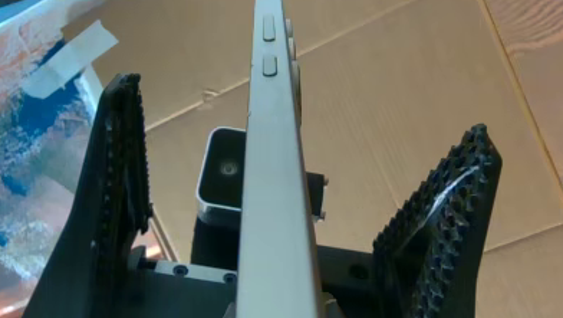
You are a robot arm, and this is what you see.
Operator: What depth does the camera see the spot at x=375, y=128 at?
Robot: 0.690 m
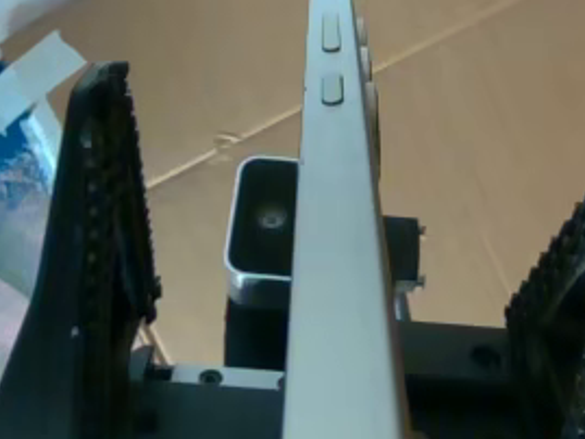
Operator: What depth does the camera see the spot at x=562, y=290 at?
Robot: 0.141 m
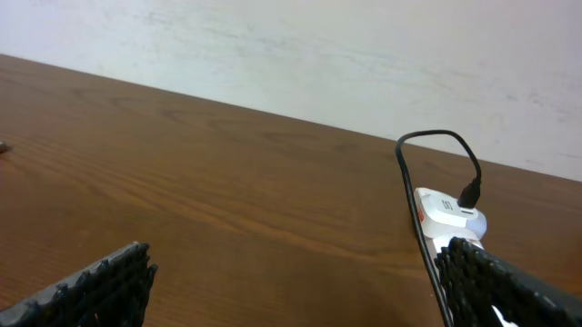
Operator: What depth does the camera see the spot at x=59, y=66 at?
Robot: 0.674 m
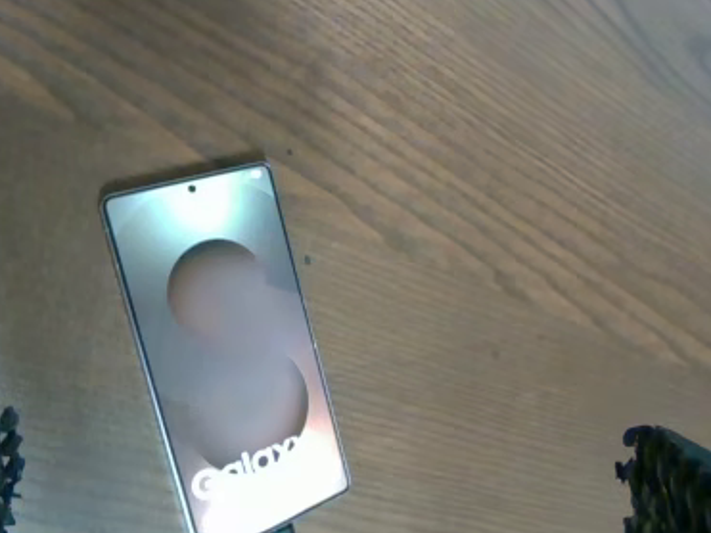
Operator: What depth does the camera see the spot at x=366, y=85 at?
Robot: 0.326 m
